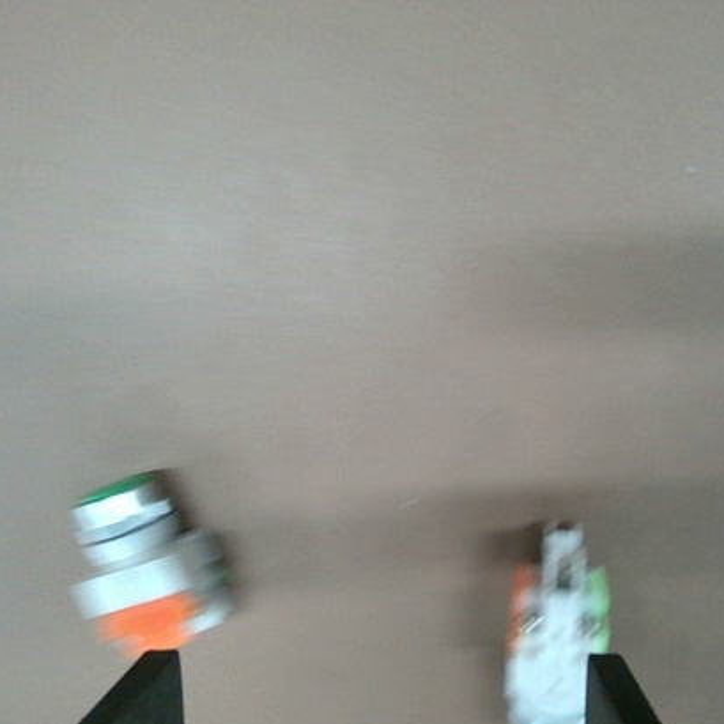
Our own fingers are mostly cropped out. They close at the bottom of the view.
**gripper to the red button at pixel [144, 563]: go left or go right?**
Horizontally, the red button at pixel [144, 563] is offset from the gripper to the left.

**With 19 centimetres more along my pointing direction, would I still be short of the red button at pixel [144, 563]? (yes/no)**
No

